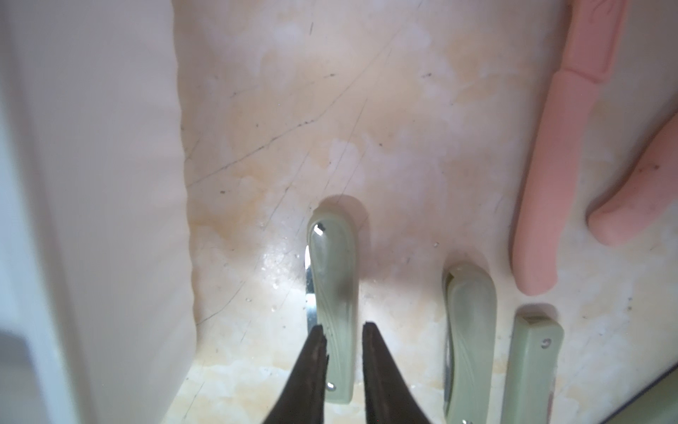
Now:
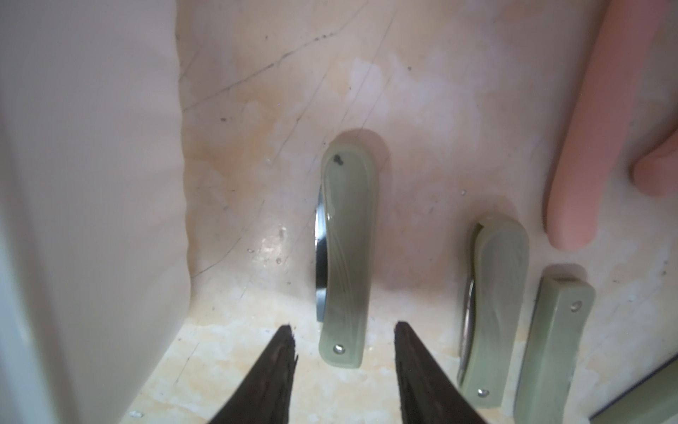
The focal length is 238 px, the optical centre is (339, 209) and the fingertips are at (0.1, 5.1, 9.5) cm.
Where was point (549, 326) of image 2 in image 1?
[522, 361]
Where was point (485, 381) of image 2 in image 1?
[467, 412]
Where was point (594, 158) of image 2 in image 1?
[549, 214]
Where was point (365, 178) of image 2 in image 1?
[345, 240]
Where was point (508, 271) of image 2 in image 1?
[478, 316]
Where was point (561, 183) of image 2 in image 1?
[521, 236]
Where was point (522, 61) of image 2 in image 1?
[479, 134]
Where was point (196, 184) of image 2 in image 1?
[200, 245]
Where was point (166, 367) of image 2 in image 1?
[175, 404]
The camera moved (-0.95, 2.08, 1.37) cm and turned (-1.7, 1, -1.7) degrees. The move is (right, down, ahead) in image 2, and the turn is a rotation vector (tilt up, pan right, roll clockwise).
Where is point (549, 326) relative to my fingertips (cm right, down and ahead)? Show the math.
Same point in image 1: (522, 361)
Lens distortion: small
With the camera's turn undone = (522, 361) rotated by (1.7, -1, 1.7) degrees = (508, 354)
Parallax in x = 508 − 549 = -41 px
Pixels from centre = 508 − 339 = 169 px
Depth = (focal length × move right − pixels from centre × move ahead) / parallax = (238 × (-0.95) − 169 × 1.37) / (-41) = (-226.1 − 231.53) / (-41) = -457.63 / (-41) = 11.2 cm
Right of the camera ≈ 9.9 cm
Down from the camera ≈ 5.2 cm
From the fingertips = (right, down, depth) − fingertips = (9.9, 5.2, 11.2) − (0.1, 5.1, 9.5) = (9.8, 0.1, 1.7) cm
Would closing now pinch that exact spot? no
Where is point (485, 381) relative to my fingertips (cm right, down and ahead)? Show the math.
Same point in image 1: (467, 412)
Lens distortion: small
With the camera's turn undone = (467, 412) rotated by (1.7, -1, 1.7) degrees = (453, 402)
Parallax in x = 453 − 485 = -32 px
Pixels from centre = 453 − 339 = 114 px
Depth = (focal length × move right − pixels from centre × move ahead) / parallax = (238 × (-0.95) − 114 × 1.37) / (-32) = (-226.1 − 156.18) / (-32) = -382.28 / (-32) = 11.9 cm
Right of the camera ≈ 7.3 cm
Down from the camera ≈ 8.1 cm
From the fingertips = (right, down, depth) − fingertips = (7.3, 8.1, 11.9) − (0.1, 5.1, 9.5) = (7.2, 3.0, 2.4) cm
Would closing now pinch that exact spot? no
